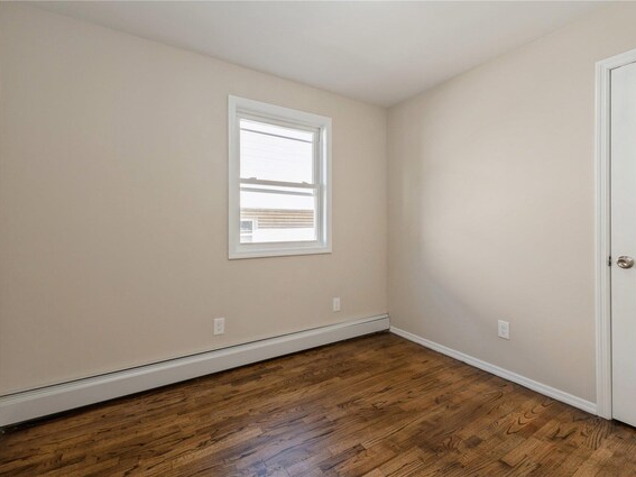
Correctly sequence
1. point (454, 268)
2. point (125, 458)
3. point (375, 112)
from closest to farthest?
1. point (125, 458)
2. point (454, 268)
3. point (375, 112)

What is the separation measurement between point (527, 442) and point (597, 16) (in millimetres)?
2513

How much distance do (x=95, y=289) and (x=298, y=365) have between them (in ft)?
5.29

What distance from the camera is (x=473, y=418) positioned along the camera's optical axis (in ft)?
6.16

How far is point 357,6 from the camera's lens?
6.17ft

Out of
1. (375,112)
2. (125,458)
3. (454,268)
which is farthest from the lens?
(375,112)

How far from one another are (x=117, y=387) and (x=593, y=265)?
318 centimetres

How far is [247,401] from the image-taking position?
2.08m

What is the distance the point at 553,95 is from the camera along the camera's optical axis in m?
2.08

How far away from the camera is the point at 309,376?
2420 mm

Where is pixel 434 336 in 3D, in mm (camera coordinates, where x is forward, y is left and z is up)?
(2938, -1113, -930)

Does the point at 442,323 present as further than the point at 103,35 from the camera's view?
Yes

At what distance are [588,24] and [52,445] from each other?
12.9ft

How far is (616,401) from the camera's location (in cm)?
181

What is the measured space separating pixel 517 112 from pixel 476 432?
2.17m

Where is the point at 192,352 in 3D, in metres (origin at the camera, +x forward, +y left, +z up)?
(2.40, 0.97, -0.89)

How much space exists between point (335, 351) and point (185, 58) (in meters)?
2.75

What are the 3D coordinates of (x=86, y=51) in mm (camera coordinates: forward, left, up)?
(2020, 1506, 1222)

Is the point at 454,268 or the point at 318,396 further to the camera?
the point at 454,268

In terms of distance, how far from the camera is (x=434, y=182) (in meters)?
2.92

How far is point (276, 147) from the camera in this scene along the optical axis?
2.88 m

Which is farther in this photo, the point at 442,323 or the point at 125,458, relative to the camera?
the point at 442,323

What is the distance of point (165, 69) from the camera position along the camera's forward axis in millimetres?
2273
